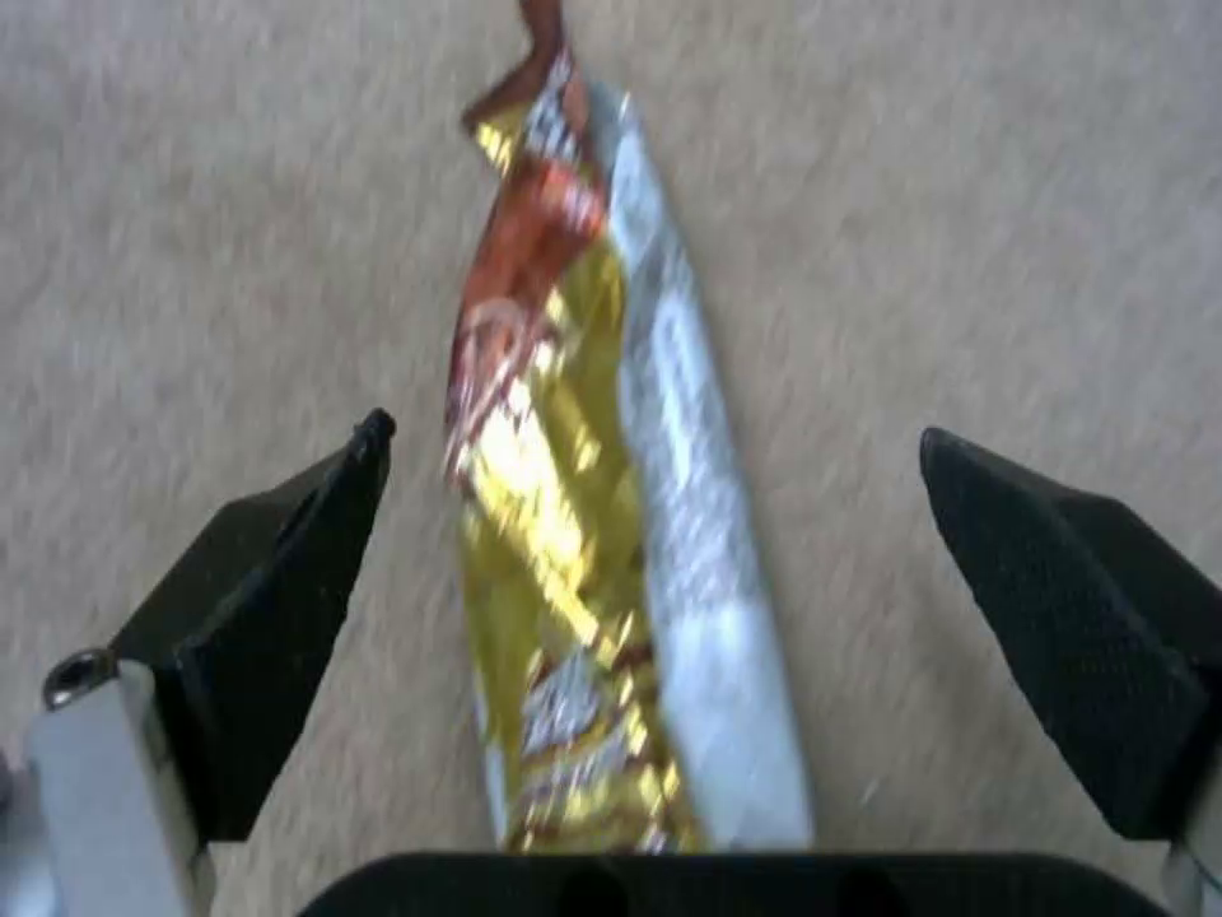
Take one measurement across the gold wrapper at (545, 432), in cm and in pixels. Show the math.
Actual size ~ 3.9 cm
Endpoints: (448, 446), (618, 423)
Size in the image = sqrt((618 - 448)**2 + (446 - 423)**2) = 172 px
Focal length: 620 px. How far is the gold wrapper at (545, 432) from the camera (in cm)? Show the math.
Depth = focal length * actual size / size in the image = 620 * 3.9 / 172 = 14.1 cm
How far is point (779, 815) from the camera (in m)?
0.133
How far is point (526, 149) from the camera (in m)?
0.176
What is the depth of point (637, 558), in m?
0.140
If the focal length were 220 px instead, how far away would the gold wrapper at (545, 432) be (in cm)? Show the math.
Depth = focal length * actual size / size in the image = 220 * 3.9 / 172 = 5.0 cm
